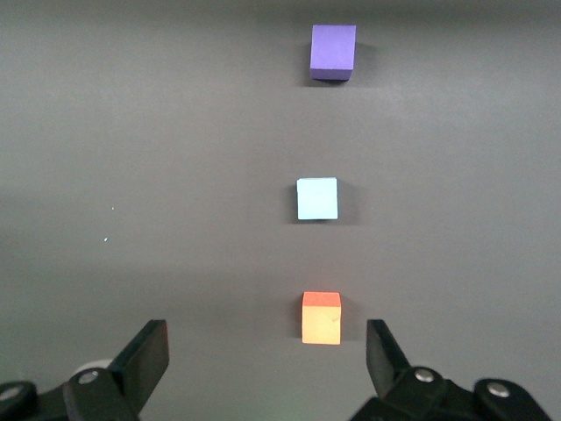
**The spot at pixel x=171, y=353 vs the orange block at x=321, y=317: how much deeper into the scene is the first (cm)? Tell me briefly.**
The spot at pixel x=171, y=353 is farther by 10.4 cm.

**Tell me how far into the scene the purple block at x=333, y=52 sits, measured from the camera. Use cm. Tell me briefly.**
Somewhere near 47.2 cm.

**Can you tell how far the spot at pixel x=280, y=285 is from the camera (cm)? Tell me briefly.**
Its depth is about 59.0 cm.

**Estimate depth: the blue block at x=317, y=197. Use cm. Tell me briefly.**
The depth is 52.2 cm.

**What's the distance to the spot at pixel x=408, y=22 from the camera position (cm)? Tell me briefly.**
Estimated at 51.2 cm.

**From this vantage point, how far off is the spot at pixel x=188, y=209 (cm)? Tell me briefly.**
About 59.1 cm from the camera.

